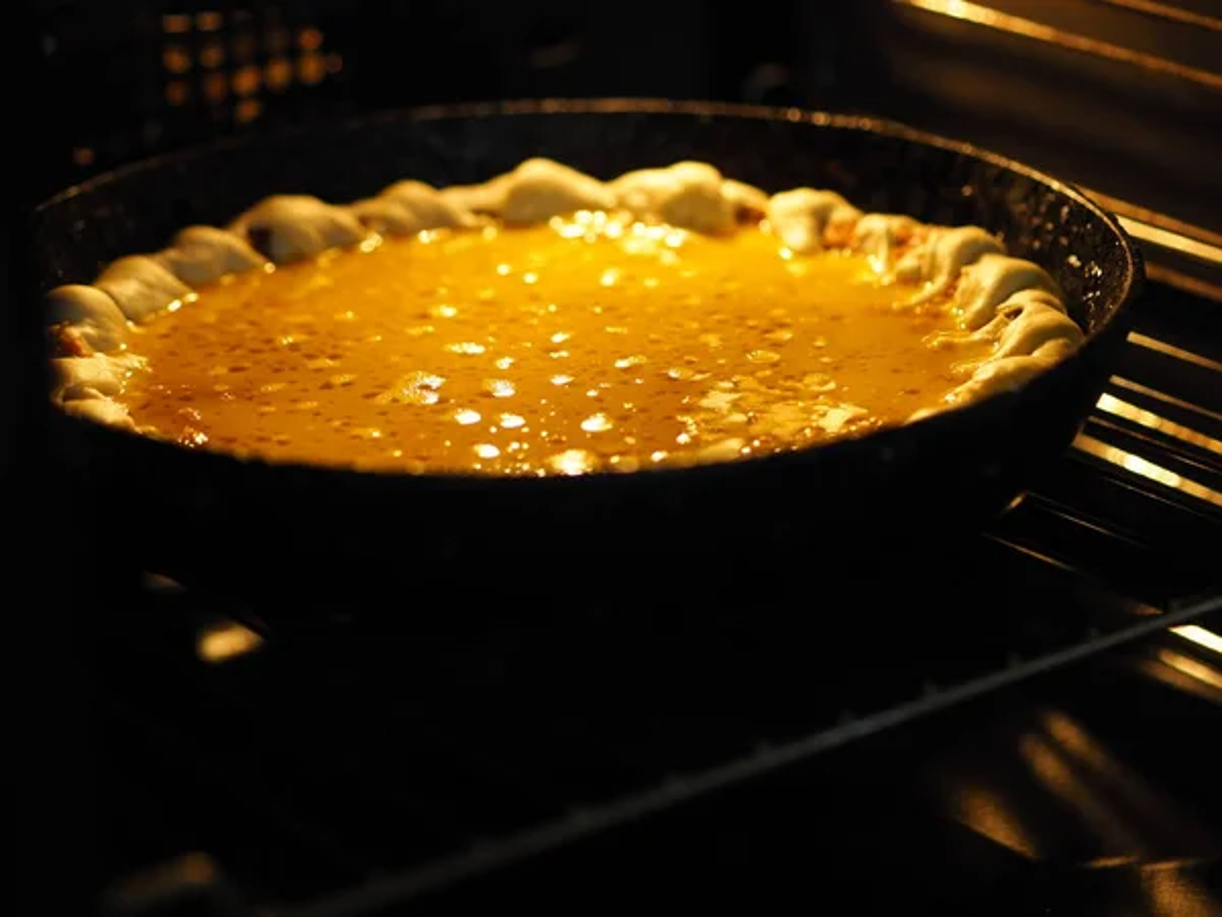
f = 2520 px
What margin of depth does the pan rim at 650,106 have over pixel 445,453 (cm)? Roughly is fine. Tell me briefly.
by 17 cm
Estimate the camera's range to the pastry dough. Measure in cm. Roughly is fine. Tell me briefly.
About 73 cm from the camera.
How far is the pie at 552,322 from where the picture was taken (cm)? Roughly is fine. Tell me briefly.
I'd say 65 cm.
What's the camera depth reading for pixel 125,327 (cm)? Roughly is fine. Tell me briefly.
I'd say 65 cm.
Report the depth value at pixel 102,241. Measure in cm. Roughly is fine. Tell me briefly.
Depth: 68 cm.
What depth does the camera see pixel 1153,43 at (cm)? Roughly is fine. Tell me briefly.
69 cm or so.
